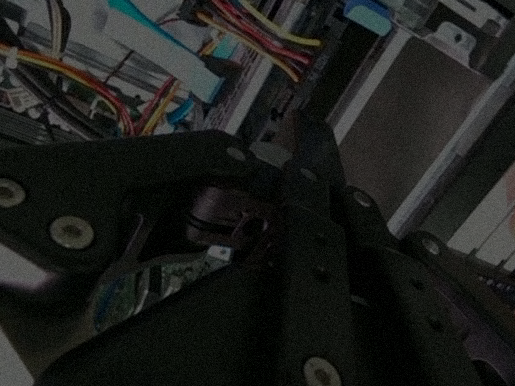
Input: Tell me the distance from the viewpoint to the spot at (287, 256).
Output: ~3.4 inches
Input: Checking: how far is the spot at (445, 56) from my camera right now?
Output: ~9.5 inches
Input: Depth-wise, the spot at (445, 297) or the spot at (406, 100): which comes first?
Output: the spot at (445, 297)
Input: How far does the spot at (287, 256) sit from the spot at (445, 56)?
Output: ~7.7 inches
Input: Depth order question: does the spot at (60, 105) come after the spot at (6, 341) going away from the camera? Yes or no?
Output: yes
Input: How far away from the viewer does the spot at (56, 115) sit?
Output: ~10.0 inches
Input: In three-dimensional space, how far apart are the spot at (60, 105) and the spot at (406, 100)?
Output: ~7.3 inches
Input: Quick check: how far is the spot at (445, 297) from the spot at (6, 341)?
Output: ~3.5 inches
